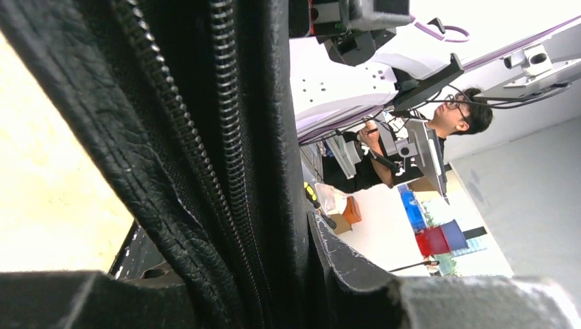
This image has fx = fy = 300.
(1) Identify whichever of the surface at (203, 189) and the surface at (564, 265) lies farther from the camera.
Solution: the surface at (564, 265)
(2) Let me know the depth of the surface at (230, 253). No need to be exact.
Solution: approximately 74 millimeters
(3) How far away does the surface at (517, 155) sit from the point where this was shot? No need to be exact.
Solution: approximately 2821 millimeters
(4) From where this photo was taken, how far away is the surface at (223, 118)? No need to be exact.
Solution: approximately 61 millimeters
(5) Estimate, in the real 3D scene, the distance from the surface at (230, 253) to the surface at (203, 189). No need to be exact.
Solution: approximately 19 millimeters
(6) The surface at (270, 73) is how far from the camera? No need to be exact.
Solution: approximately 62 millimeters
